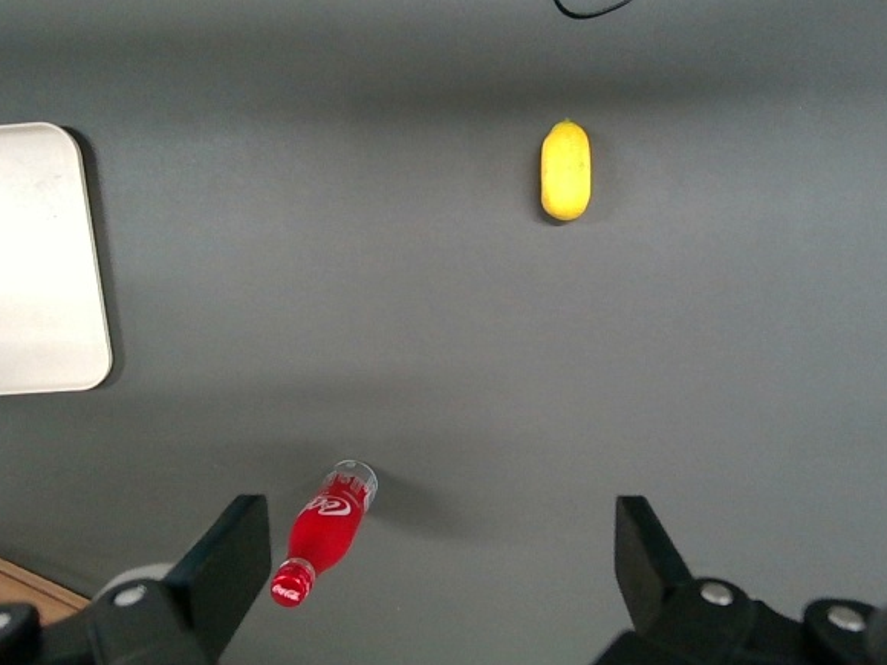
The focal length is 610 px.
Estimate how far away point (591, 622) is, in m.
0.62
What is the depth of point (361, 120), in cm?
55.8
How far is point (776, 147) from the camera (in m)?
0.55
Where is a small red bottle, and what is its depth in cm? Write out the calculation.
Pixel: (323, 531)
Opposite edges: (295, 520), (349, 547)
Size in the image = √((349 - 295)² + (547 - 520)²) = 60 px
Actual size ≈ 4.9 cm
Depth = focal length × actual size / size in the image = 610 × 4.9 / 60 = 49.8 cm
